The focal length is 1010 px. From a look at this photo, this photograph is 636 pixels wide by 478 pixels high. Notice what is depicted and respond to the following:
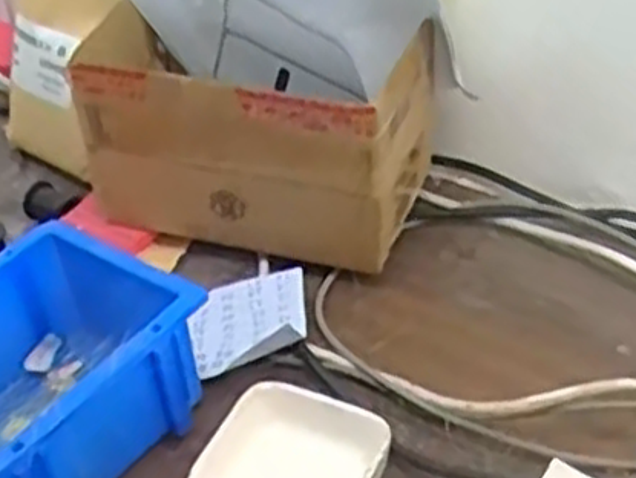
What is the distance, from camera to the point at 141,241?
2.201 feet

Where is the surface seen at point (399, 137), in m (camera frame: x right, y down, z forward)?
(0.048, -0.060, 0.600)

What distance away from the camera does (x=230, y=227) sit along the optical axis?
2.119 feet

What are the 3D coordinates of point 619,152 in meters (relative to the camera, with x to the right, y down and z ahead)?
(0.189, -0.054, 0.639)

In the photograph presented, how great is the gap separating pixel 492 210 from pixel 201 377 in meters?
0.233

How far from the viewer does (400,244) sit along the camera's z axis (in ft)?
2.142

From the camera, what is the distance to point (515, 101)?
638 mm

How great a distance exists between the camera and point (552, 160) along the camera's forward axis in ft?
2.128

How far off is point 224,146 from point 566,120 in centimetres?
21.5

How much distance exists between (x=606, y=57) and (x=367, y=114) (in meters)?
0.169

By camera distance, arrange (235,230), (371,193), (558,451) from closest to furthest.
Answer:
(558,451) → (371,193) → (235,230)

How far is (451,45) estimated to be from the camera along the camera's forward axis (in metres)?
0.629

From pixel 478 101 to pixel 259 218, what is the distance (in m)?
0.156

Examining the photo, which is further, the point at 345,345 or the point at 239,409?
the point at 345,345

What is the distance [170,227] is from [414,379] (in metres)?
0.202

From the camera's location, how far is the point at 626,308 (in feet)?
1.957

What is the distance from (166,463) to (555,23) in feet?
1.130

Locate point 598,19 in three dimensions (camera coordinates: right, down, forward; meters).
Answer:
(0.167, -0.131, 0.609)

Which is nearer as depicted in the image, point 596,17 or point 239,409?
point 239,409

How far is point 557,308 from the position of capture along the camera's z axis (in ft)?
1.969

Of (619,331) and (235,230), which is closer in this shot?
(619,331)

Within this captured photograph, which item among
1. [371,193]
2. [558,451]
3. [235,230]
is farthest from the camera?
[235,230]

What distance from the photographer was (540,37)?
61.9 cm
